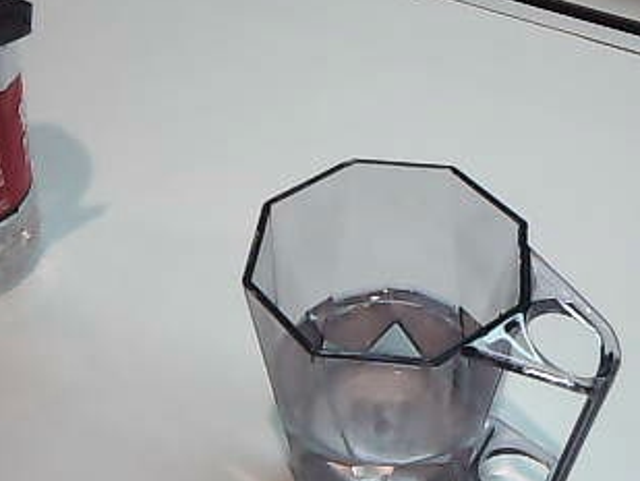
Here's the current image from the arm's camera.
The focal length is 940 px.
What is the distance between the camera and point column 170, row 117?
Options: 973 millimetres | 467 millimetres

467 millimetres

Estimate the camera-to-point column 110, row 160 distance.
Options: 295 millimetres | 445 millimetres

445 millimetres

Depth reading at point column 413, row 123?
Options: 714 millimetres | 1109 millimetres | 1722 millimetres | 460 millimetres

460 millimetres

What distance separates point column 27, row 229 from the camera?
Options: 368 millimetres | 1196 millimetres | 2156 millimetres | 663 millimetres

368 millimetres

